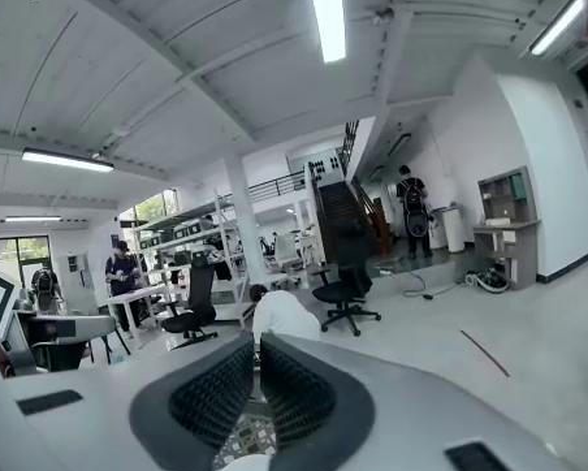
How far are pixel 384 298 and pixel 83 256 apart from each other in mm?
7108

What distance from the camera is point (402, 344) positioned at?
1557mm

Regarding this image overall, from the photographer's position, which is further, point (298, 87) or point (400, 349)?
point (298, 87)

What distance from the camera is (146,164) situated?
2791mm

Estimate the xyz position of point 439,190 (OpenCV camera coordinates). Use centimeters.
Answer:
(302.9, -91.9, 369.6)

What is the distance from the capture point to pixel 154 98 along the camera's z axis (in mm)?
1562

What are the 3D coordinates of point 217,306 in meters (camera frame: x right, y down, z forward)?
(-1.316, 1.263, 3.167)

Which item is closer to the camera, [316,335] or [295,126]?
[316,335]

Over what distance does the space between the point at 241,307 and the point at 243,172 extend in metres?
2.152

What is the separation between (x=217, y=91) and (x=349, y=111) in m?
1.887

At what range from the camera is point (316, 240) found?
4870 millimetres

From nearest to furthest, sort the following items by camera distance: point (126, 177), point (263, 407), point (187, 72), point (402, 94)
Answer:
1. point (263, 407)
2. point (187, 72)
3. point (402, 94)
4. point (126, 177)

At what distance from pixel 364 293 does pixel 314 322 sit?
638mm

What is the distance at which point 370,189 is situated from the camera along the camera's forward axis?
6.283 m

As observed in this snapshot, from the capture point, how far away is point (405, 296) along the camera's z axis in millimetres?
2567

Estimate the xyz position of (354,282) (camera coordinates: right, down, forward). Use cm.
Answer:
(62.9, 48.3, 199.6)

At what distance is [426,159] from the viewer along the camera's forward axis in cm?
384.0

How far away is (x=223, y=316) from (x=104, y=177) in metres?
3.387

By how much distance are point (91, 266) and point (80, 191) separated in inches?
102.85

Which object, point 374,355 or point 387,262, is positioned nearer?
point 374,355

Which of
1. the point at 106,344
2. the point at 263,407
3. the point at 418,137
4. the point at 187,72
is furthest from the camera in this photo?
the point at 418,137

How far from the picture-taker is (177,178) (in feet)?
10.794

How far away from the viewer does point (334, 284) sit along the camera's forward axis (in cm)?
235.2
